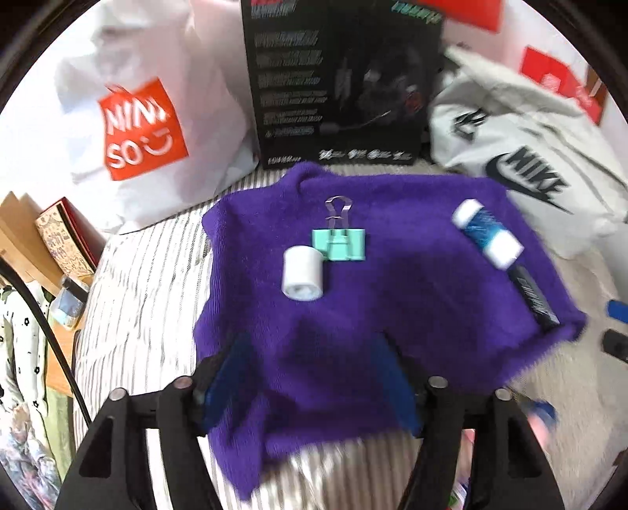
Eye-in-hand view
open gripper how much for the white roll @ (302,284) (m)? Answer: Best guess: 0.028m.
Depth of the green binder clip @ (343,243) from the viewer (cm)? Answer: Looks like 20.1cm.
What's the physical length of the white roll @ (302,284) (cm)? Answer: I'd guess 4.2cm.
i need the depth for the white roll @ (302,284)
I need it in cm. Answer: 16.9cm from the camera.
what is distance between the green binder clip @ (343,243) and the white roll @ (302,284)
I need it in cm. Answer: The distance is about 5.7cm.
